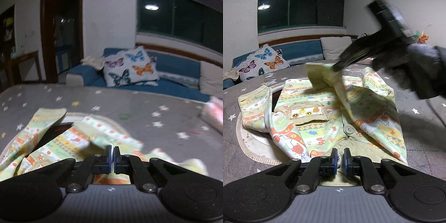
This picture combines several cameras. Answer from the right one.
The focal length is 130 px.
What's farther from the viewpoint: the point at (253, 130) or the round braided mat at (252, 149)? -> The point at (253, 130)
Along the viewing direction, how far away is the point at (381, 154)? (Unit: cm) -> 16.4cm
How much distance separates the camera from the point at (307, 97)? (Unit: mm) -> 315mm
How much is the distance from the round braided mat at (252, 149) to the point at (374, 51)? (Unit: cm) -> 25.7cm
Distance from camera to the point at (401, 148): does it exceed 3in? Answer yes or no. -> Yes
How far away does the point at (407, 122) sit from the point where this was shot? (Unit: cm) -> 23.7cm
